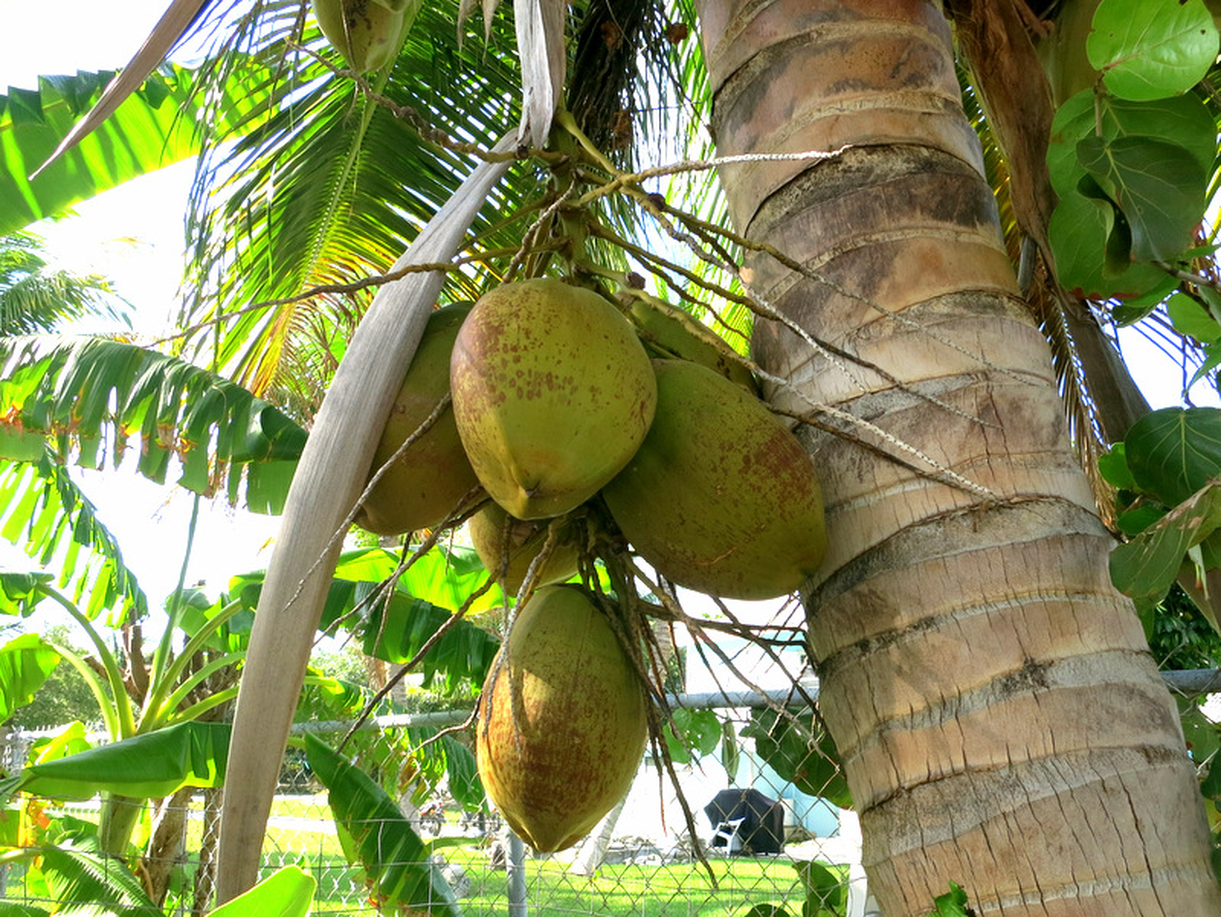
(1) If you measured straight from the sea grape leaf located at (1150,191) to the coconut cluster located at (571,453) with a ruler, what would you get in m? Digits only.
Solution: 0.66
(2) From this vantage point, how far off is the green coconut located at (559,720) in m? Digits only.
Solution: 1.37
(3) How far does the camera sit from the spot at pixel (971,559) in m? Digits only.
Solution: 1.35
(4) I'm trying to figure out how much farther back the sea grape leaf located at (1150,191) is than the spot at pixel (1085,768). Any idea in m? Digits only.
Solution: 0.22
(5) What's the range from the camera to the coconut cluster located at (571,453) in m? Digits only.
Solution: 1.29
(6) Depth check: which is nearer the camera, the spot at pixel (966,223) or the spot at pixel (1049,739)?
Solution: spot at pixel (1049,739)
